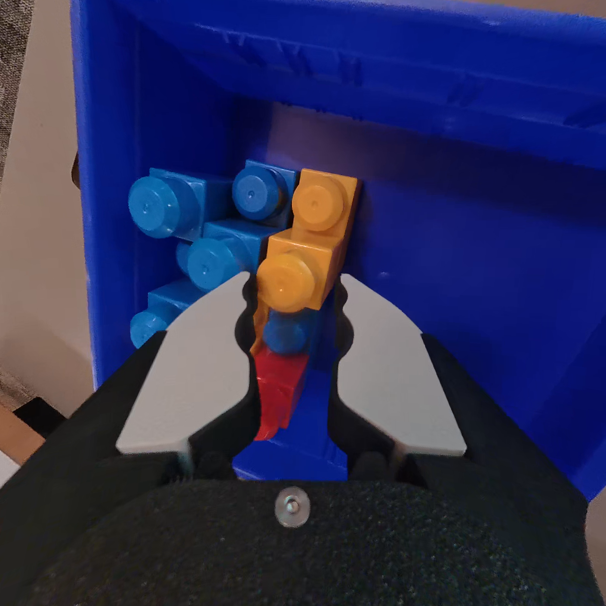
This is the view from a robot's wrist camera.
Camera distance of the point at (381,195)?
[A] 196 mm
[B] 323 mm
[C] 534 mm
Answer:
[A]
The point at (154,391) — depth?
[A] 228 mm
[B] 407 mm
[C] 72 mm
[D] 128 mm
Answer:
[C]
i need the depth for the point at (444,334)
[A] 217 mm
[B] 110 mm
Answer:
[A]
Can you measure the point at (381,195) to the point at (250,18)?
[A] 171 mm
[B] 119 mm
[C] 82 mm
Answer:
[B]
